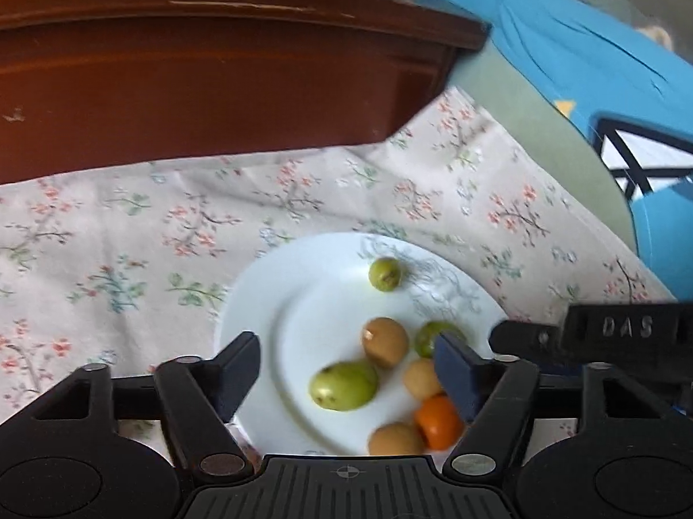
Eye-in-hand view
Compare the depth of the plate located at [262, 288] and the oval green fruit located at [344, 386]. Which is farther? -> The plate.
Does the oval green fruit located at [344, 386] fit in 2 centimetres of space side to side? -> No.
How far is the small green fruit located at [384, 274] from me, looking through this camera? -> About 29.1 centimetres.
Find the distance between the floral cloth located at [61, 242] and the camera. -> About 24.7 centimetres.
